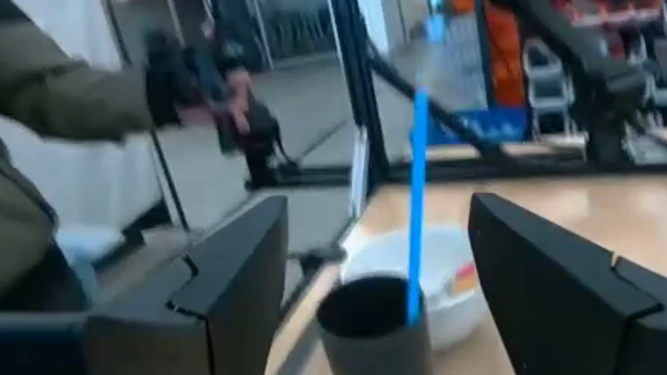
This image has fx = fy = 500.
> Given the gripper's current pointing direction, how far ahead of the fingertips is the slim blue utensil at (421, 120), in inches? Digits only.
6.9
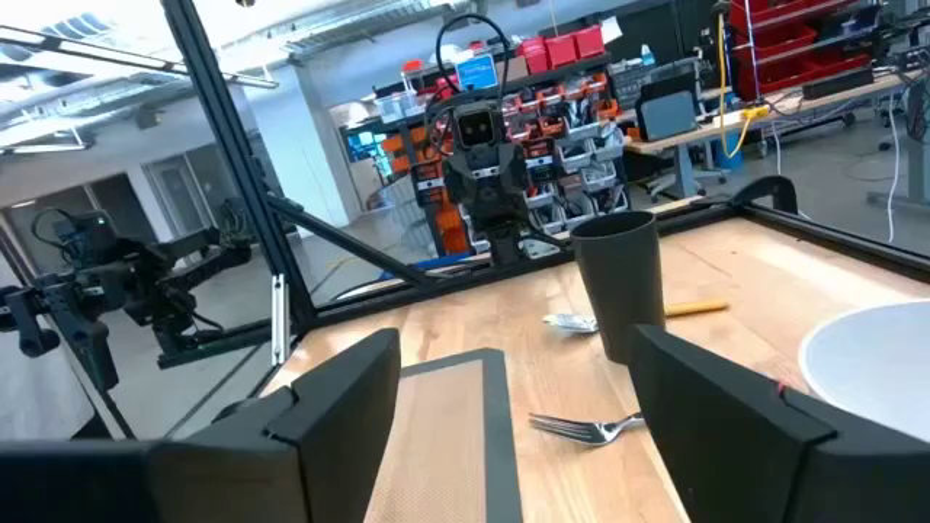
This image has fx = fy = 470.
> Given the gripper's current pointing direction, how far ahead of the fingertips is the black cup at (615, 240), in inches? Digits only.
11.0
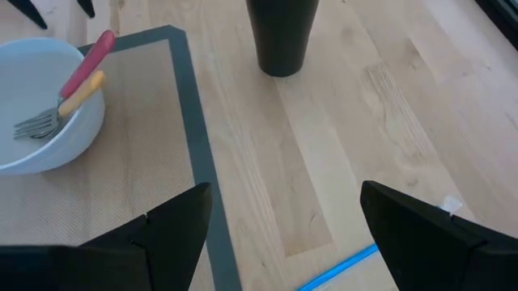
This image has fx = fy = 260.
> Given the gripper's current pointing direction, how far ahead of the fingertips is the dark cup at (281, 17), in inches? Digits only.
6.6
